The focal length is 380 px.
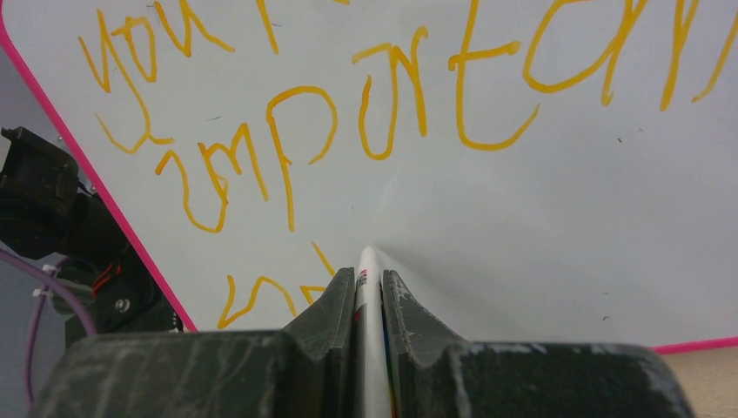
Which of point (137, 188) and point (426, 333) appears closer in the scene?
point (426, 333)

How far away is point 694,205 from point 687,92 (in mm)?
57

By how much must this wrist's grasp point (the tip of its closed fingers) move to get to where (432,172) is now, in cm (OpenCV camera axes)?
(3.0, -4.7, 4.5)

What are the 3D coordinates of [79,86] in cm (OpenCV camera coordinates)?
(-14.9, -6.4, 18.8)

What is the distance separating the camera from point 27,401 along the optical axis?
1.214 feet

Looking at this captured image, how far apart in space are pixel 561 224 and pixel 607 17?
96 millimetres

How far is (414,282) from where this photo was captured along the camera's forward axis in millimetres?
218

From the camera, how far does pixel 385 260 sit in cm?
21.4

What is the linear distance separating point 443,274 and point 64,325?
0.427m

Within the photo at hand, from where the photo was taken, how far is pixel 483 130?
181 millimetres

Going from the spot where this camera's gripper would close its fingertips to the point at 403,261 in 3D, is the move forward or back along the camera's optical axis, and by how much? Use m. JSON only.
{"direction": "forward", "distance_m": 0.065}

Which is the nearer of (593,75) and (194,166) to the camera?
(593,75)

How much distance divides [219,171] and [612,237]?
0.211 m

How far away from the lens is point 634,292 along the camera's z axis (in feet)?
0.673

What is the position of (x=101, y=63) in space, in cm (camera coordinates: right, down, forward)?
(-13.4, -7.3, 18.2)

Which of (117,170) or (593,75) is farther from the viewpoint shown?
(117,170)

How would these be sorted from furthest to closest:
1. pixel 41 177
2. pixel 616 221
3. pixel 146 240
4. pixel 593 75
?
pixel 41 177
pixel 146 240
pixel 616 221
pixel 593 75

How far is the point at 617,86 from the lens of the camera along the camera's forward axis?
166 millimetres

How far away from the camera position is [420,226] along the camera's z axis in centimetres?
20.4

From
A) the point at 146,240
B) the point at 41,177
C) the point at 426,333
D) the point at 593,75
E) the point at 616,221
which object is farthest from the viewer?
the point at 41,177

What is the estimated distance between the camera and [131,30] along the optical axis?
6.84 inches

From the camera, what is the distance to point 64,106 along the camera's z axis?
19.3 cm

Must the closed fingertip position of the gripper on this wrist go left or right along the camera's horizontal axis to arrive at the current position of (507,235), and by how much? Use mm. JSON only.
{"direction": "right", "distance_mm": 72}

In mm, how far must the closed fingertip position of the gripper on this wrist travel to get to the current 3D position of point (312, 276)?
85

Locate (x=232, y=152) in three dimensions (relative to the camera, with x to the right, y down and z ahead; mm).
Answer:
(-75, -32, 196)

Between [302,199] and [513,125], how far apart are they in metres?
0.113
